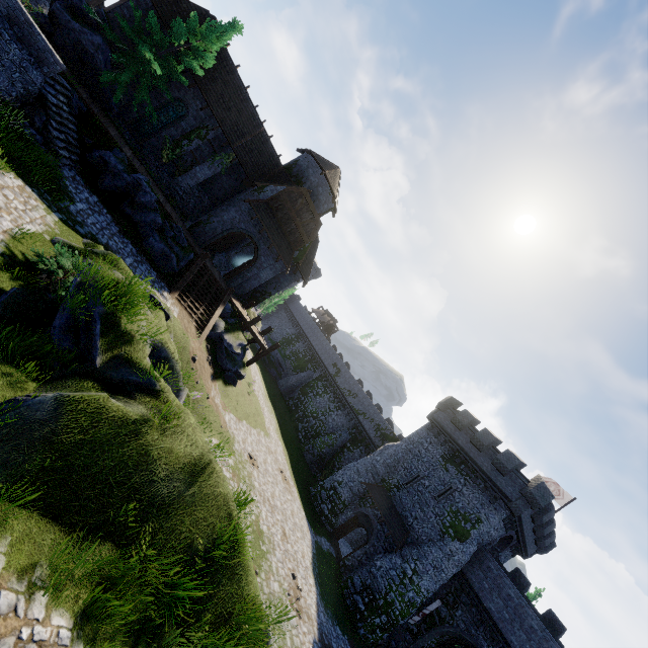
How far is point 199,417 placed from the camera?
1742 centimetres

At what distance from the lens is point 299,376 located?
163 feet

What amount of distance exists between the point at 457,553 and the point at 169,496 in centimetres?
2610

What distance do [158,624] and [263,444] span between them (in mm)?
20771

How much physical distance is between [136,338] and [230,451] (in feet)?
43.0

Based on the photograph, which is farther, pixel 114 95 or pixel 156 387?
pixel 114 95

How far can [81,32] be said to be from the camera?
16.4 metres

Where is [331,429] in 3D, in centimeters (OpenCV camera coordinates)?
(96, 1336, 4091)

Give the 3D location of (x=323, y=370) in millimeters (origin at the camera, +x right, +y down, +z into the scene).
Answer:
(-78, 7069, 49719)

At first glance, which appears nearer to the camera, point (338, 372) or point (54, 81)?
point (54, 81)

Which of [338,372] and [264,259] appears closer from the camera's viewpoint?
[264,259]

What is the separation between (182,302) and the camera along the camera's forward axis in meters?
19.1

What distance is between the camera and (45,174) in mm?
12367

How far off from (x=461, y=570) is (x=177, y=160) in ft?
124

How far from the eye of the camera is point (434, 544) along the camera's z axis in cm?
2489

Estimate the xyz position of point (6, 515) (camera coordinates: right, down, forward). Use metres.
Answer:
(-4.04, 2.44, 4.12)

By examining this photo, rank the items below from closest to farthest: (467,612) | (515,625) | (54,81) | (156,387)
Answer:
(156,387)
(54,81)
(515,625)
(467,612)

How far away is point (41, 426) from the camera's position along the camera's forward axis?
482 centimetres

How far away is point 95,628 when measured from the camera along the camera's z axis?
13.9ft

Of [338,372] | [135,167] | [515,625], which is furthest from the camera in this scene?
[338,372]

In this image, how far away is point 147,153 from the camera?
22.5m

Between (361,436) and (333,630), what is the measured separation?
20.2 meters

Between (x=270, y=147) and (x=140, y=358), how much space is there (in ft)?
79.6
